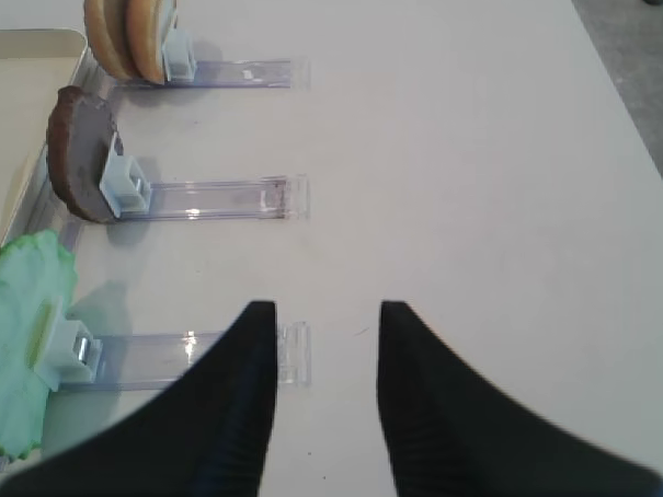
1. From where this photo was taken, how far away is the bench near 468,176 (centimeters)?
39.4cm
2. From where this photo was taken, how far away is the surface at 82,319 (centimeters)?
31.9cm
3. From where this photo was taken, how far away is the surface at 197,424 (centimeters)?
7.0cm
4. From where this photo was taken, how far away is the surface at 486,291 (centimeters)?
33.9cm
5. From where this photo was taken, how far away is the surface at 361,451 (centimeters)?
28.3cm
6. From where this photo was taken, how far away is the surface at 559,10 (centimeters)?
52.5cm
